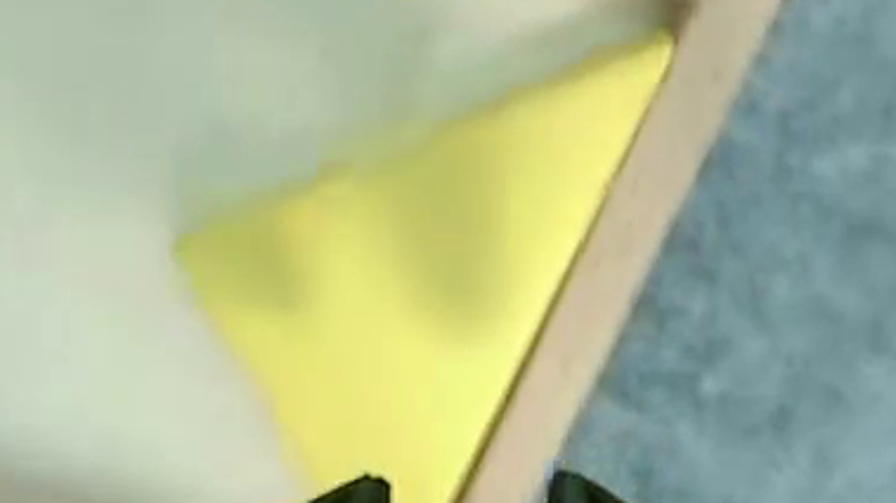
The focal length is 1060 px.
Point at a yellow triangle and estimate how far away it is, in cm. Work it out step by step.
Location: (379, 296)
Opposite edges: (276, 196), (540, 324)
Span in pixels = √((540 − 276)² + (324 − 196)²) = 293 px
True span ≈ 3.8 cm
Depth = focal length × true span / span in pixels = 1060 × 3.8 / 293 = 13.7 cm
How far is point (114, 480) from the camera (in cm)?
16.3
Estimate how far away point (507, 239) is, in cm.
13.6
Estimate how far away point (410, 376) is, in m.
0.14
